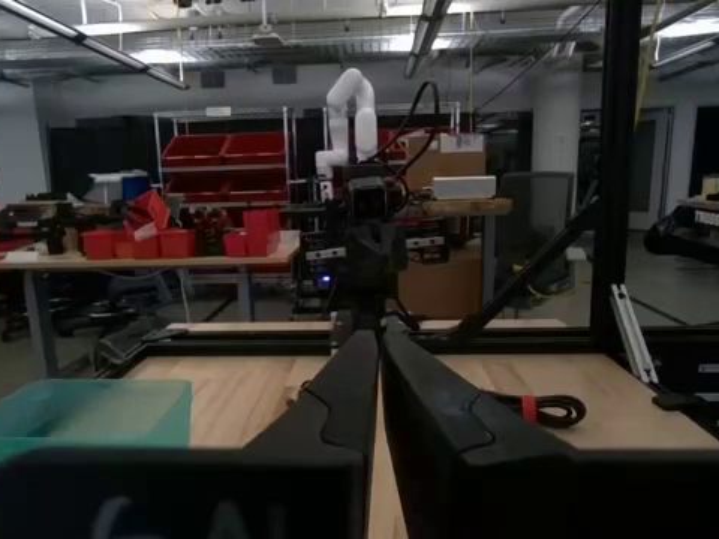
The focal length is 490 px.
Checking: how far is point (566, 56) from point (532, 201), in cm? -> ~257.5 centimetres
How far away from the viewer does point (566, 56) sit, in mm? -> About 4746 millimetres.
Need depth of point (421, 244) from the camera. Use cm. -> Roughly 61.4 centimetres from the viewpoint.
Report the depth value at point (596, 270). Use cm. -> That's 75.3 centimetres.
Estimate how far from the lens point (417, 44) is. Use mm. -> I'd estimate 4534 millimetres.
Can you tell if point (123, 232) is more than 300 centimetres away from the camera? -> Nope.
